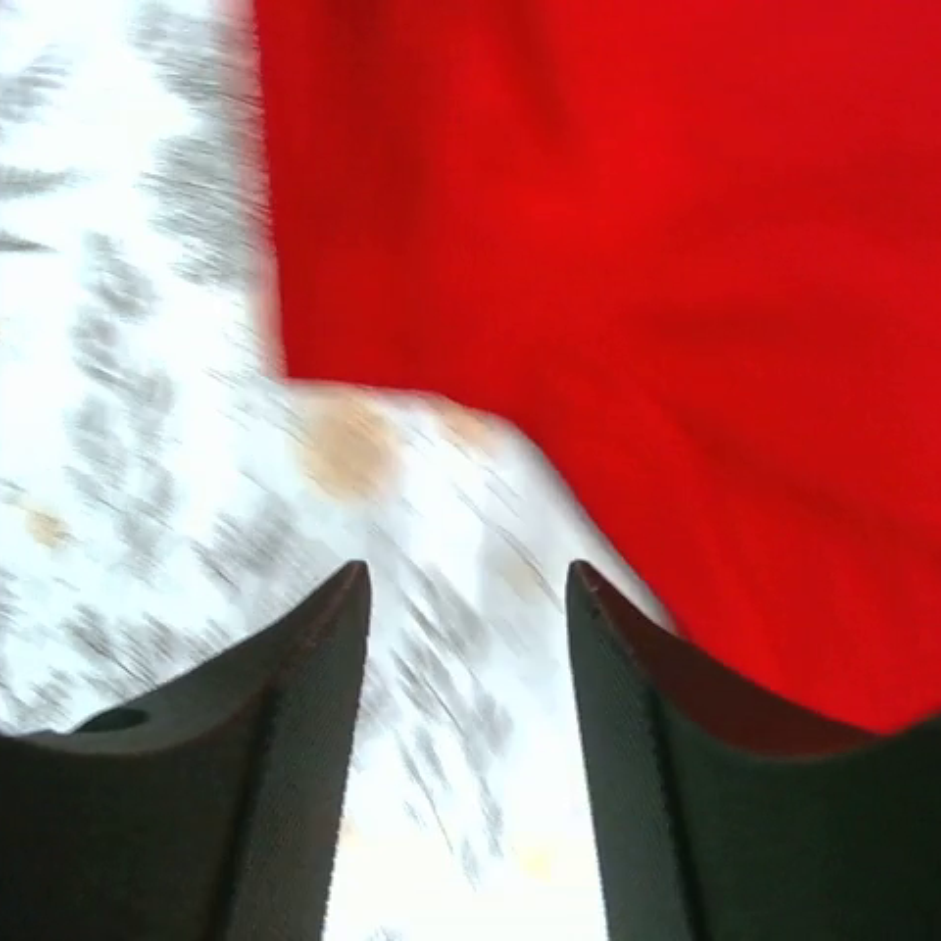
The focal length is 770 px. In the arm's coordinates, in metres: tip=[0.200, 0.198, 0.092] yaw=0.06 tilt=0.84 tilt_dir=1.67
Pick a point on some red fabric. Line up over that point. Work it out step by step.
Red fabric: pixel (757, 253)
Spot straight below the gripper: (480, 533)
Gap right in the image: about 0.079 m
Gap up in the image: about 0.080 m
Image right, in the arm's axes = (cos(yaw), sin(yaw)) = (cos(0.06), sin(0.06)) = (0.998, 0.060)
Image up, in the arm's axes = (-sin(yaw), cos(yaw)) = (-0.060, 0.998)
Move = gap right * image right + gap up * image up = 0.079 * (0.998, 0.060) + 0.080 * (-0.060, 0.998) = (0.074, 0.085) m
Target = tip + move = (0.200, 0.198) + (0.074, 0.085) = (0.274, 0.283) m
Length of the move = sqrt(0.074^2 + 0.085^2) = 0.113 m
Lined up already (within 0.02 m)? 0.113 >= 0.02, so no
